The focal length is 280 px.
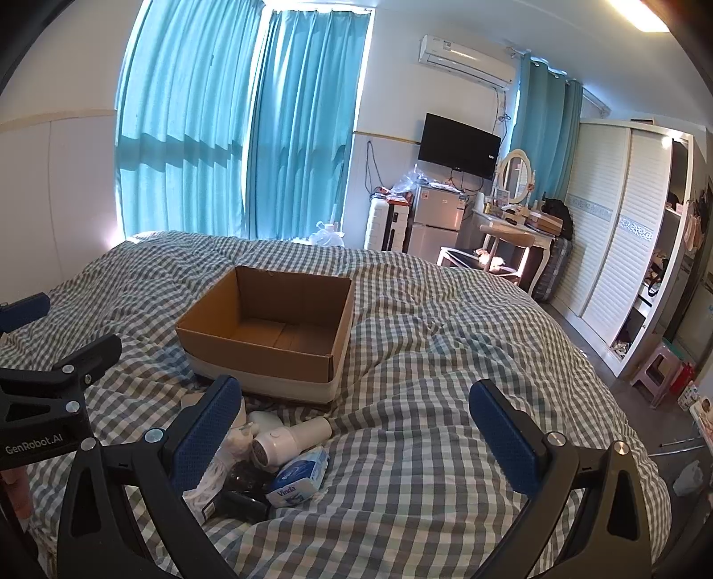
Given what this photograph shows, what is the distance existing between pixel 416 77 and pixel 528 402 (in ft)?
8.32

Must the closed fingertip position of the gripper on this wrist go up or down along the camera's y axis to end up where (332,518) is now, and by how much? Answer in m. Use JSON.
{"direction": "down", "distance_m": 0.130}

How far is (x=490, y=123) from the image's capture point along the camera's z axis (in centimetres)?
193.4

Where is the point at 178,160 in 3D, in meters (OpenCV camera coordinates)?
(-0.990, -0.777, 1.150)

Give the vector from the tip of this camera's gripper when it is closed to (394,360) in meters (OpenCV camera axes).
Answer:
(0.059, 0.060, 0.295)

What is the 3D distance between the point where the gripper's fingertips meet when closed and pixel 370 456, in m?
0.17

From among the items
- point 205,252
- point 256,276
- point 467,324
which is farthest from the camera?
point 205,252

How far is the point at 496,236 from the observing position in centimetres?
142.4

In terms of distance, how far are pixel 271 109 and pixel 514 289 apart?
2376 mm

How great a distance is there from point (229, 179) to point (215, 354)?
2115 mm

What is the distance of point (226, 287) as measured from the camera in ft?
1.44

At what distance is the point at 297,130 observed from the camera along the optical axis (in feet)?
6.79

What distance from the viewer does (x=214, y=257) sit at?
0.69m

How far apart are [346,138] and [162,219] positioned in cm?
170.3

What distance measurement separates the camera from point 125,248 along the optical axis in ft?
2.16

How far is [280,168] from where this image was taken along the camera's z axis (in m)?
2.23

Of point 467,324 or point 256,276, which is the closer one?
point 256,276

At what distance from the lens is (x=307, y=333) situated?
491 millimetres

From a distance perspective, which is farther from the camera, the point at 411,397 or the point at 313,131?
the point at 313,131

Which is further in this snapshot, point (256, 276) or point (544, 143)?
point (544, 143)

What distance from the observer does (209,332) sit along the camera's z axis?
1.292 feet

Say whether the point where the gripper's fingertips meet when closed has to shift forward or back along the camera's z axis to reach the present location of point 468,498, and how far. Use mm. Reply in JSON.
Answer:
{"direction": "forward", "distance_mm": 40}

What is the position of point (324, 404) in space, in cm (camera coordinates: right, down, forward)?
(-4.3, 14.0, 34.8)

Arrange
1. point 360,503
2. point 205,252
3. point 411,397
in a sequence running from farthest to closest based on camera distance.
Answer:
point 205,252, point 411,397, point 360,503

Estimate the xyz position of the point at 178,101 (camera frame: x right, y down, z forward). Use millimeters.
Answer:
(-944, -1053, 937)

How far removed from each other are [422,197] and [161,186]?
1772 mm

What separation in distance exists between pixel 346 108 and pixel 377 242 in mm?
1267
